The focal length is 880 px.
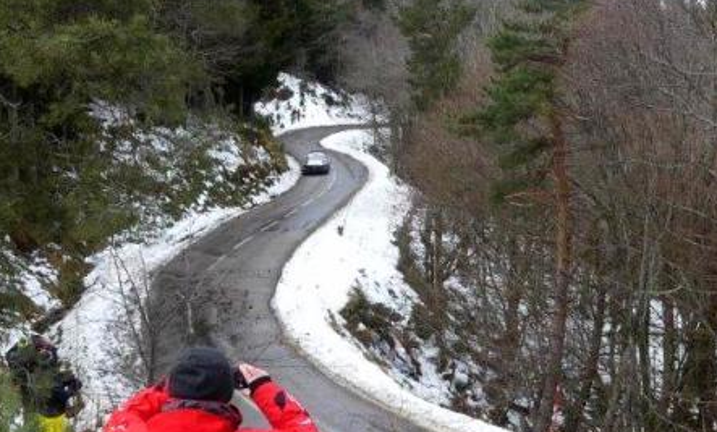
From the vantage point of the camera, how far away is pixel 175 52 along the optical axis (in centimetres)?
605

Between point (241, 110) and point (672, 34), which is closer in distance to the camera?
point (672, 34)

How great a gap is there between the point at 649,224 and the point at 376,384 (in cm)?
609

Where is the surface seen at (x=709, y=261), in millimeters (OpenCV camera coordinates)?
(6523, 839, 16634)

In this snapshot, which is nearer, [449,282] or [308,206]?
[449,282]

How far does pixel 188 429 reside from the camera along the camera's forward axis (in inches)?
112

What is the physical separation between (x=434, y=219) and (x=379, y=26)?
2930 centimetres

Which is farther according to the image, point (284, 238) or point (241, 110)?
point (241, 110)

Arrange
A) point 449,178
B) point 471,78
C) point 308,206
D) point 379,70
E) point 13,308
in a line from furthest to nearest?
1. point 379,70
2. point 308,206
3. point 471,78
4. point 449,178
5. point 13,308

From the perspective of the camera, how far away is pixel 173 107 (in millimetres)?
6194

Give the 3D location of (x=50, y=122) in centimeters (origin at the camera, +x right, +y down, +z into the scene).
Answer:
(-231, -71, 659)

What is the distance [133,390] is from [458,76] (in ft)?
67.3

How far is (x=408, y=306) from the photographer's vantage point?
88.6 feet

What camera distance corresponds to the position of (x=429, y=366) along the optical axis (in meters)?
24.6

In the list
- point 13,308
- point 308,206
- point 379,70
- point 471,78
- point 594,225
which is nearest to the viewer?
point 13,308

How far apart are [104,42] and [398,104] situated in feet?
112

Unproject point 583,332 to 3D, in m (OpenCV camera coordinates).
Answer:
(5.21, 2.70, 20.71)

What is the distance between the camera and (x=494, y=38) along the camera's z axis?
17557 millimetres

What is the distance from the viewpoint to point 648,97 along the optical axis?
17.1 meters

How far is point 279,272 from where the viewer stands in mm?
24258

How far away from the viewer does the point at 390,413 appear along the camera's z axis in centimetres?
1458

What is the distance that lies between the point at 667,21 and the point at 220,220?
18.2 metres

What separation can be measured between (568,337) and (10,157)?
17.3m
